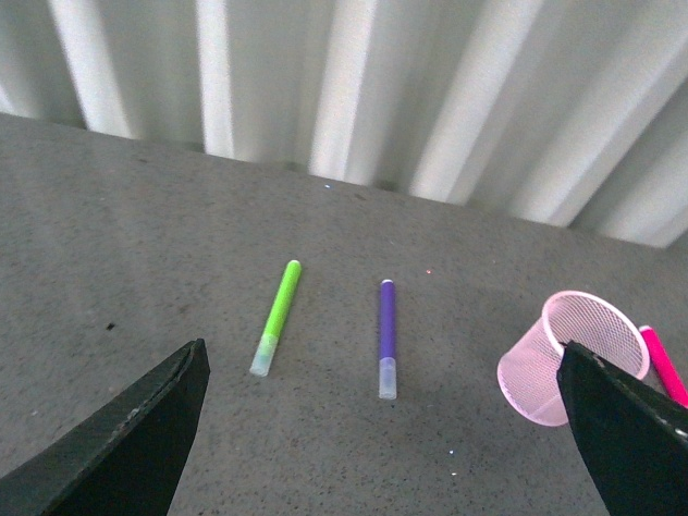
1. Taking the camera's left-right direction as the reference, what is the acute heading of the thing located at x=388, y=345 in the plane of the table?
86°.
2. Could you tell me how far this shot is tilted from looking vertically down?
45°.
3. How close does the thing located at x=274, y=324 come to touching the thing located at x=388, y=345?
0.085 m.
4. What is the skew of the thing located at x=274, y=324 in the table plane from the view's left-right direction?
80°.
